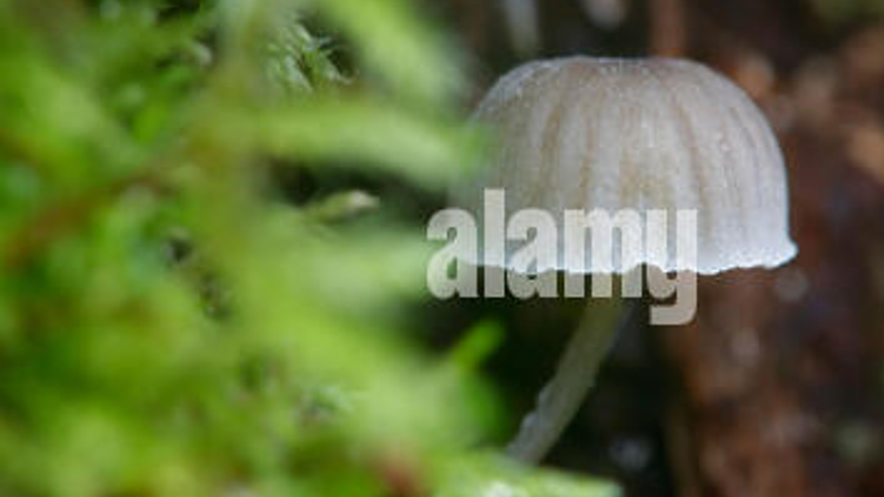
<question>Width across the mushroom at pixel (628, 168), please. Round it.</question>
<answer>1 cm</answer>
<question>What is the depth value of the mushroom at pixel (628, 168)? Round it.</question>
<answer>5 cm</answer>
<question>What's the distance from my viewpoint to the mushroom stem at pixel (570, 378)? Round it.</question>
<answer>5 cm</answer>
